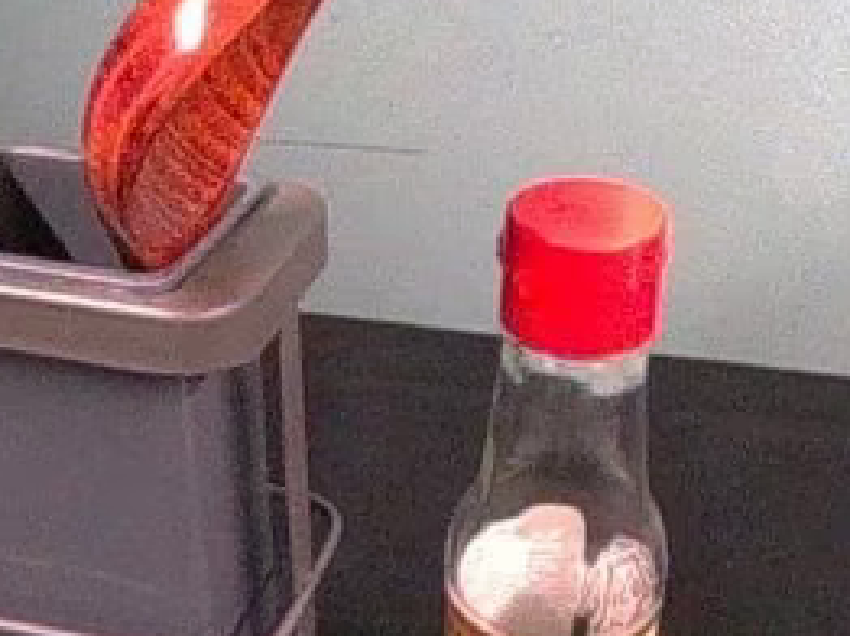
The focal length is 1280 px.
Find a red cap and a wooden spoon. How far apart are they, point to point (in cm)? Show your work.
Red cap: at (585, 238), depth ≈ 21.4 cm
Wooden spoon: at (196, 60), depth ≈ 17.1 cm
Gap across the image ≈ 6.0 cm
Depth gap = 21.4 - 17.1 = 4.3 cm
Straight-line distance = √(gap across the image² + depth gap²) = √(6.0² + 4.3²) = 7.4 cm
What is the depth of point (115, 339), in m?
0.213
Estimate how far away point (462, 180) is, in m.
0.814
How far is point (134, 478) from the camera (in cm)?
24.1
